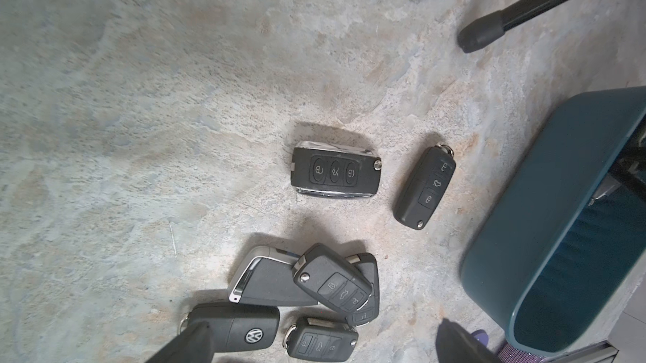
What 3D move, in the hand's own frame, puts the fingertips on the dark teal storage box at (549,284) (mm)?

Right 268 millimeters, down 135 millimeters, forward 151 millimeters

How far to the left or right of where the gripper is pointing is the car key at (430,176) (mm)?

Right 82 millimeters

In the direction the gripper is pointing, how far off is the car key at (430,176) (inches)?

4.4 inches

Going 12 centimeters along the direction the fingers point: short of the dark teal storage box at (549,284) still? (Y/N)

Y

